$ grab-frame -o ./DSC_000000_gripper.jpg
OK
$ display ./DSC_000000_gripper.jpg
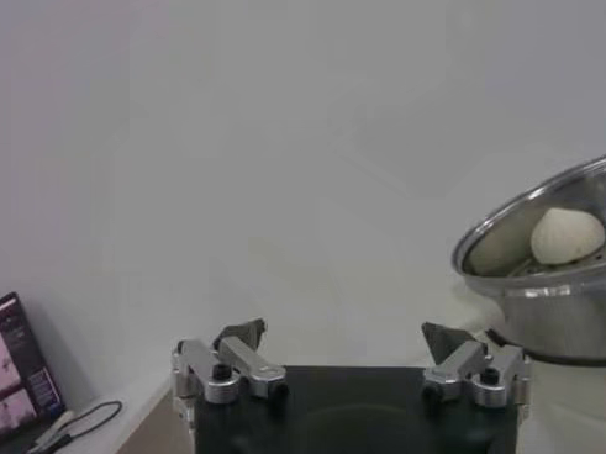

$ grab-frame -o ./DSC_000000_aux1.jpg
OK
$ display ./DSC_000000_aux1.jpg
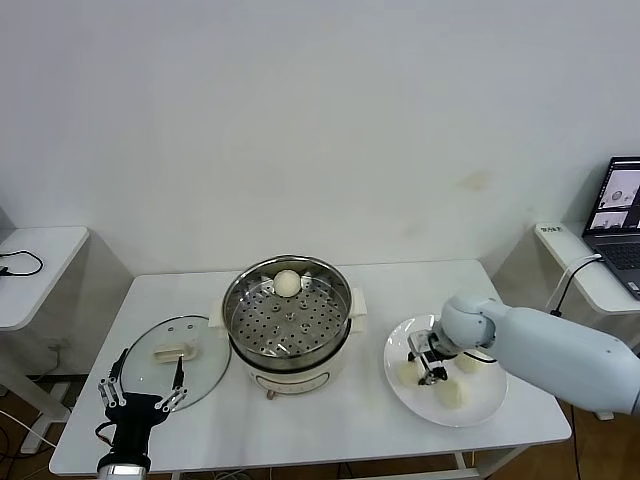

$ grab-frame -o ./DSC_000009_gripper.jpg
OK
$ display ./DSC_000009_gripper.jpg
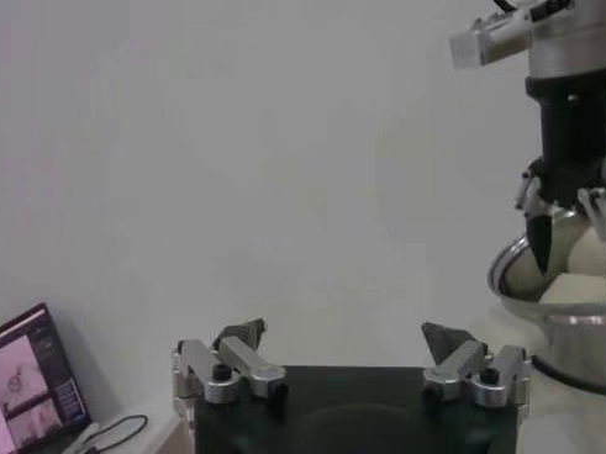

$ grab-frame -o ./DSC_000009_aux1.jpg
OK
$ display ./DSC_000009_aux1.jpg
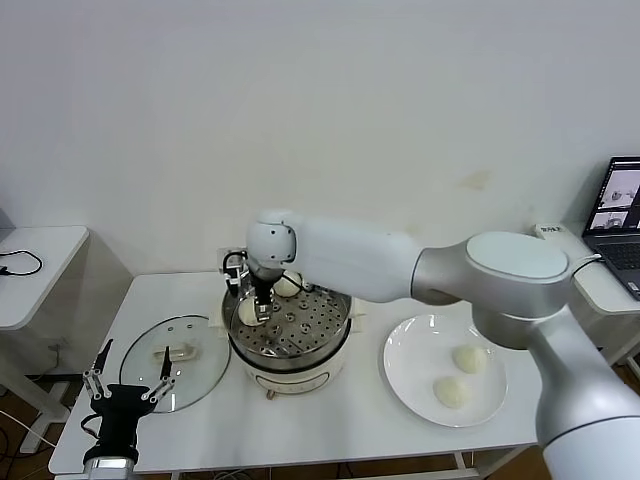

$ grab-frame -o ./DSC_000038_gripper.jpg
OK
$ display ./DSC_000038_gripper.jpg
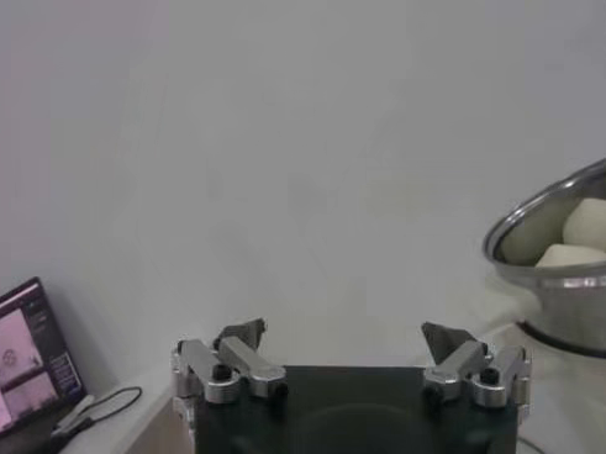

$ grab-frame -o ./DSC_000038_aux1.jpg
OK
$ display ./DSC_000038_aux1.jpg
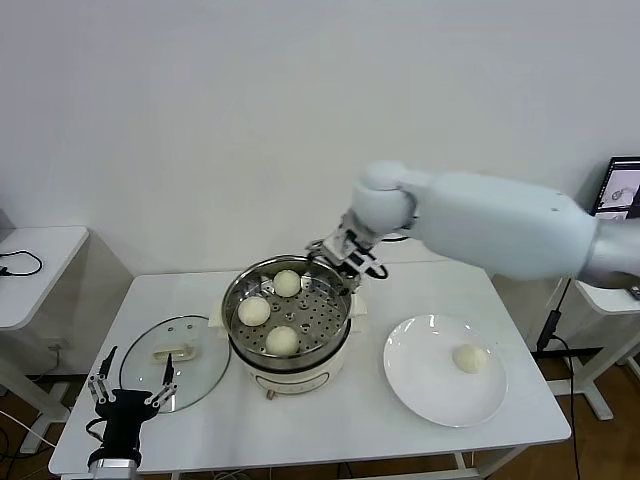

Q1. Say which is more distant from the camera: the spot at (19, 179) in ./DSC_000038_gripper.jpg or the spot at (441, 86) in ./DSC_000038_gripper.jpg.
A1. It would be the spot at (19, 179) in ./DSC_000038_gripper.jpg.

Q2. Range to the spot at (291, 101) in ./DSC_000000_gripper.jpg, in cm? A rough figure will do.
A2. It's 67 cm away.

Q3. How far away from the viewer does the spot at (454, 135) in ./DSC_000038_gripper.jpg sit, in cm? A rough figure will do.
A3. Approximately 62 cm.

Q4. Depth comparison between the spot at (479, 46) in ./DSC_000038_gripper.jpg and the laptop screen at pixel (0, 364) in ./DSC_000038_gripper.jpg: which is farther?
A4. The laptop screen at pixel (0, 364) in ./DSC_000038_gripper.jpg is further.

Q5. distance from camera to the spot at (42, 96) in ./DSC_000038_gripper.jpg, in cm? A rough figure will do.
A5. The camera is 76 cm from the spot at (42, 96) in ./DSC_000038_gripper.jpg.

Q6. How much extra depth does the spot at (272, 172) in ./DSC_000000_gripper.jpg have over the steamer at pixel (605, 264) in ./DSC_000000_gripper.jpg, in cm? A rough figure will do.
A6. Looks like 46 cm.

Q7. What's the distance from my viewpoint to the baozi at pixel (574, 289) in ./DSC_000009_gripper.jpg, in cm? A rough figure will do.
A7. I'd say 34 cm.

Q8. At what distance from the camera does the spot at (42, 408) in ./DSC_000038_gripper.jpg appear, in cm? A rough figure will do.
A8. That's 79 cm.

